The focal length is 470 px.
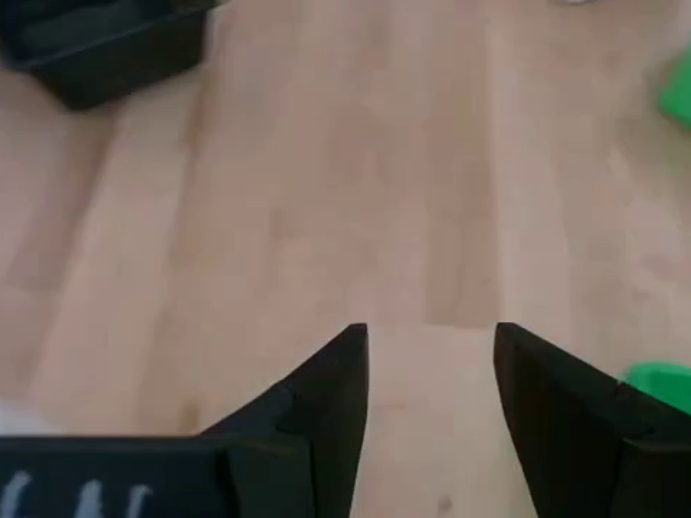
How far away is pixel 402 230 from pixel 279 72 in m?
0.135

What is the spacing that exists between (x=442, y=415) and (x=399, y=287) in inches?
2.86

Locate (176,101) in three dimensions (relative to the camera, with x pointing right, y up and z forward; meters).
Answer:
(-0.101, 0.095, 0.290)

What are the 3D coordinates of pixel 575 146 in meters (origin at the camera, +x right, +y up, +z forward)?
(0.167, 0.082, 0.322)

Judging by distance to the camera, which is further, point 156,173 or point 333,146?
point 333,146

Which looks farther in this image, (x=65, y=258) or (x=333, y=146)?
(x=333, y=146)

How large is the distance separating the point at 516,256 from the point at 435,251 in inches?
2.07

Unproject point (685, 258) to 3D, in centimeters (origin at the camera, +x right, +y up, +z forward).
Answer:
(23.4, 0.0, 29.8)

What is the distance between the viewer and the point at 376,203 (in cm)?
28.1

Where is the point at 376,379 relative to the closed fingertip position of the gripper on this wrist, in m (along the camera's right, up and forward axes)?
(-0.004, -0.043, 0.133)

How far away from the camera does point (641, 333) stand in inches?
10.65

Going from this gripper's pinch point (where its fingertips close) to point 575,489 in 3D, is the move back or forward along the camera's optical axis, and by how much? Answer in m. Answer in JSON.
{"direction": "back", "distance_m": 0.041}

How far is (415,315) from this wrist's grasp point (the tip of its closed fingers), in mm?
151

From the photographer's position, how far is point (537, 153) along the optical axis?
31.5cm

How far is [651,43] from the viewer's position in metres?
0.381

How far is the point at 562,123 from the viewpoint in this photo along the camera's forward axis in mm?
329

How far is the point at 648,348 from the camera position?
10.53 inches

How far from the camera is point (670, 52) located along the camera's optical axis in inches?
15.00

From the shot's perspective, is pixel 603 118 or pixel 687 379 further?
pixel 603 118

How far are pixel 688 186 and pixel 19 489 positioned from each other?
40.8 cm

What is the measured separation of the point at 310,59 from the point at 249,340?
7.67 inches

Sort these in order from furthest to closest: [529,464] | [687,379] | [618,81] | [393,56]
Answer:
[618,81], [393,56], [687,379], [529,464]

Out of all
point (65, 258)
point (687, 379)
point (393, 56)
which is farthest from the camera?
point (393, 56)

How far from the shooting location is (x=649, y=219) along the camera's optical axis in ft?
1.005

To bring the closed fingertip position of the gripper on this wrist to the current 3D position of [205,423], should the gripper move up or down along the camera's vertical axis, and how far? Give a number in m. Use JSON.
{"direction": "down", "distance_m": 0.058}

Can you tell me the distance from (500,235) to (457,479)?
0.144m

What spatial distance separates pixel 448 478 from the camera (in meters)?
0.226
